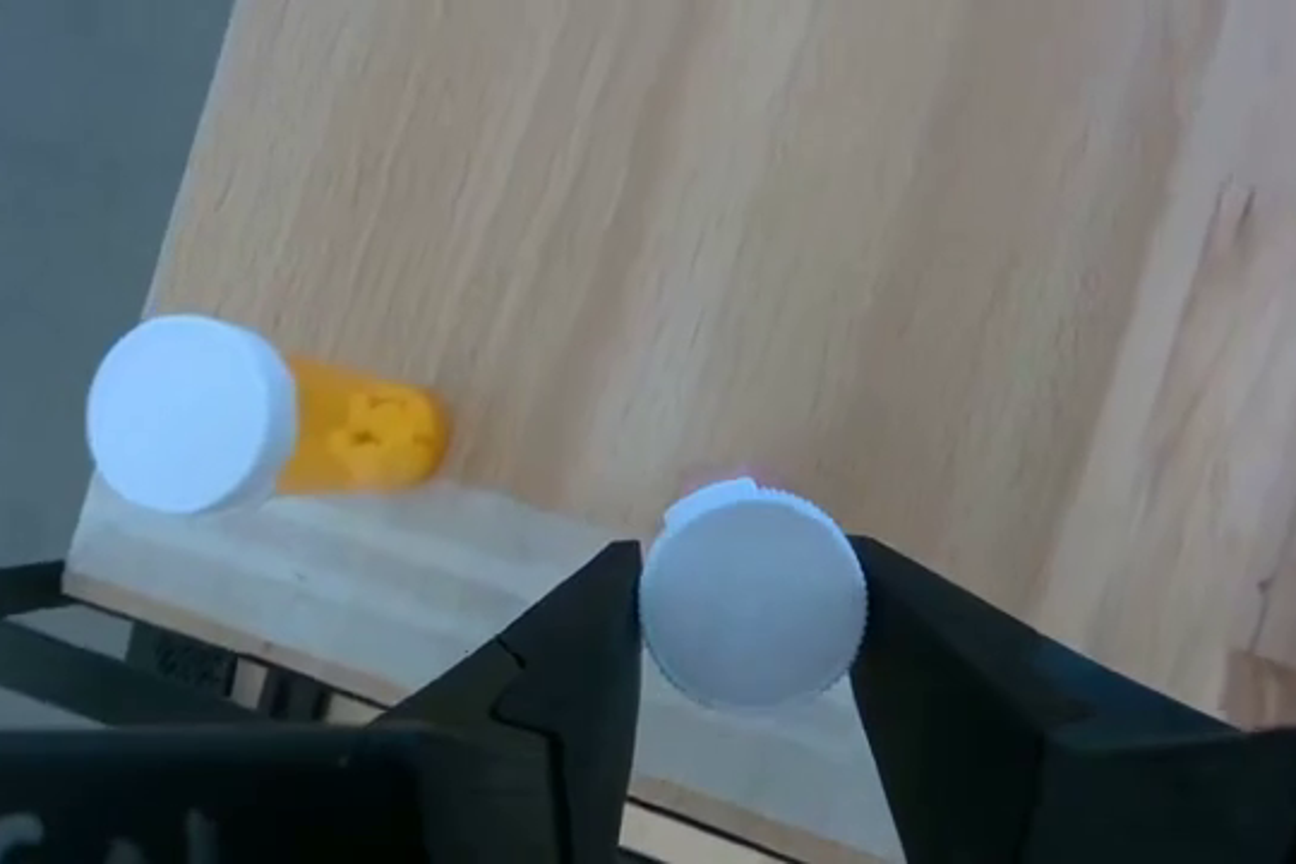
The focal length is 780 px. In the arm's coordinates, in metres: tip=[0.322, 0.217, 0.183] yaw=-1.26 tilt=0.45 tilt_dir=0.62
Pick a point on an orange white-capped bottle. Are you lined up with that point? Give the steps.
Orange white-capped bottle: pixel (231, 423)
Where the gripper would land: (739, 574)
Gap right in the image: about -0.064 m
Gap up in the image: about 0.020 m
Image right, in the arm's axes = (cos(yaw), sin(yaw)) = (cos(-1.26), sin(-1.26)) = (0.306, -0.952)
Image up, in the arm's axes = (-sin(yaw), cos(yaw)) = (0.952, 0.306)
Move = gap right * image right + gap up * image up = -0.064 * (0.306, -0.952) + 0.020 * (0.952, 0.306) = (-0.001, 0.067) m
New position = tip + move = (0.322, 0.217) + (-0.001, 0.067) = (0.321, 0.284) m
Distance to move = sqrt((-0.001)^2 + 0.067^2) = 0.067 m
Lined up (within 0.02 m)? 0.067 >= 0.02, so no
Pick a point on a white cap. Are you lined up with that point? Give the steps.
White cap: pixel (193, 392)
Where the gripper would land: (739, 574)
Gap right in the image: about -0.069 m
Gap up in the image: about 0.024 m
Image right, in the arm's axes = (cos(yaw), sin(yaw)) = (cos(-1.26), sin(-1.26)) = (0.306, -0.952)
Image up, in the arm's axes = (-sin(yaw), cos(yaw)) = (0.952, 0.306)
Move = gap right * image right + gap up * image up = -0.069 * (0.306, -0.952) + 0.024 * (0.952, 0.306) = (0.002, 0.073) m
New position = tip + move = (0.322, 0.217) + (0.002, 0.073) = (0.324, 0.290) m
Distance to move = sqrt(0.002^2 + 0.073^2) = 0.073 m
Lined up (within 0.02 m)? 0.073 >= 0.02, so no
